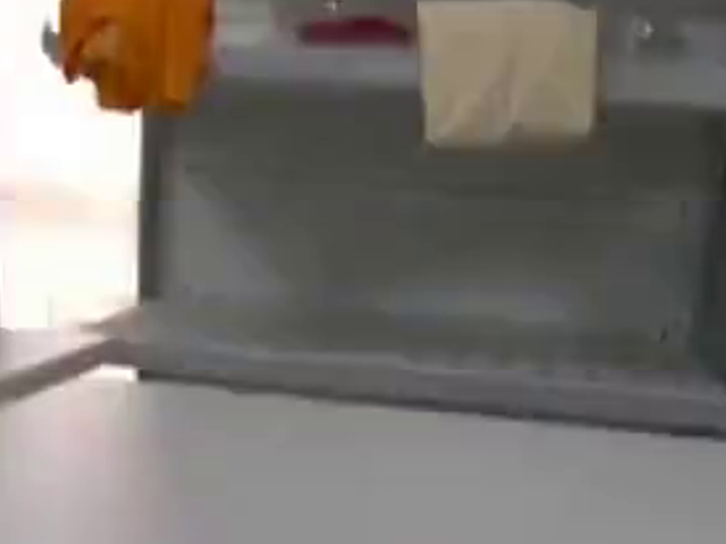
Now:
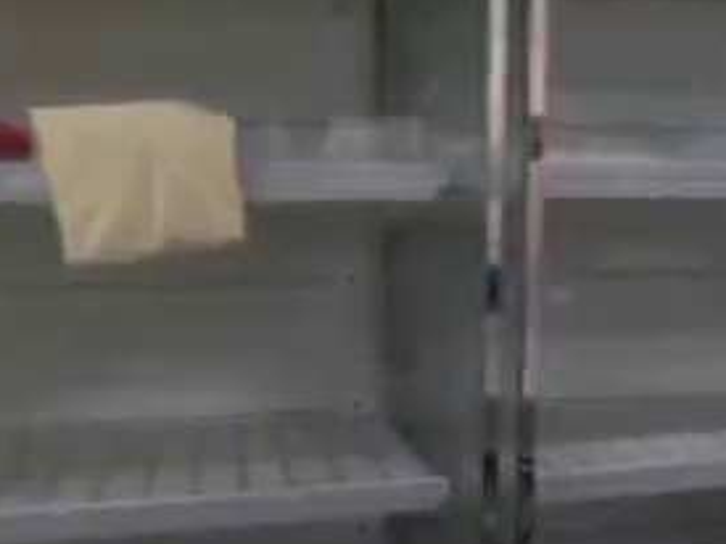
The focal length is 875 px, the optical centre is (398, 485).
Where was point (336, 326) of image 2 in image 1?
[661, 252]
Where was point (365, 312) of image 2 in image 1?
[694, 242]
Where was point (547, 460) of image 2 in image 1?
out of view
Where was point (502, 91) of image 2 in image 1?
out of view
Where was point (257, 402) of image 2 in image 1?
[569, 317]
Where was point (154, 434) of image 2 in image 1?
[469, 329]
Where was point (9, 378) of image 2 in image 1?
[353, 263]
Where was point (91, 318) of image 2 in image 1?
[432, 216]
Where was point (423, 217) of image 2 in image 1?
out of view
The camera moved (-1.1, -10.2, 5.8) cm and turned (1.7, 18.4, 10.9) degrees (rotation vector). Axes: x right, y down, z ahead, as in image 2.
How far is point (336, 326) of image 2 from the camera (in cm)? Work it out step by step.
Same point in image 1: (661, 252)
Lens distortion: small
With the camera's turn undone = (661, 252) rotated by (-1.7, -18.4, -10.9) degrees = (329, 270)
Shift in y = 270 - 326 = -56 px
Pixels from centre = 270 - 485 = -215 px
Depth = (focal length * move down - pixels from centre * move ahead) / shift = (875 * (-10.2) - (-215) * 5.8) / (-56) = (-8925 - (-1247)) / (-56) = -7678 / (-56) = 137.1 cm
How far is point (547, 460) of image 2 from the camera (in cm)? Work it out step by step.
Same point in image 1: out of view, so can't triangulate
Depth by eye ≈ 113.4 cm
